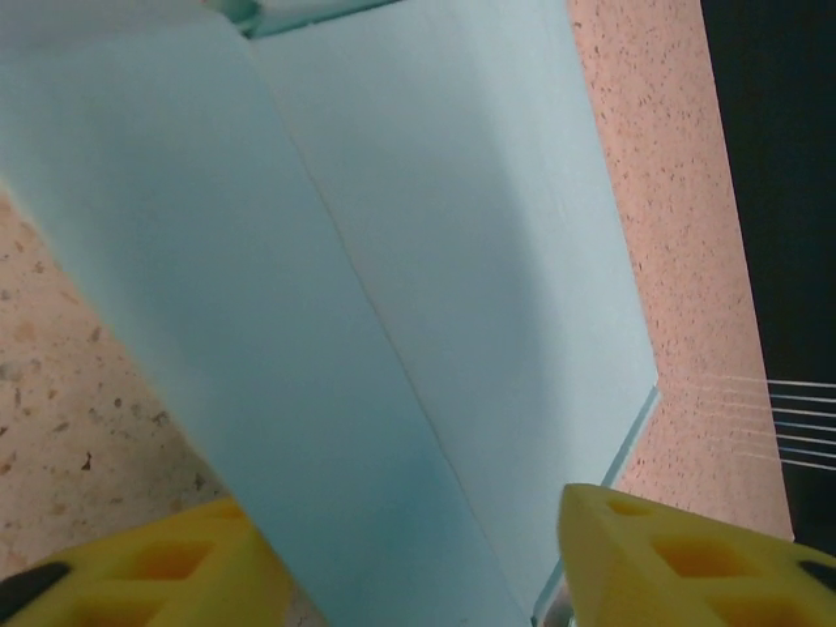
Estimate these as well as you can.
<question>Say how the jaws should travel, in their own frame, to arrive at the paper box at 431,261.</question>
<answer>0.1 centimeters right; 3.8 centimeters up; 2.6 centimeters forward</answer>
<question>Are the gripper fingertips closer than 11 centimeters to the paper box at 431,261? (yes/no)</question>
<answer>yes</answer>
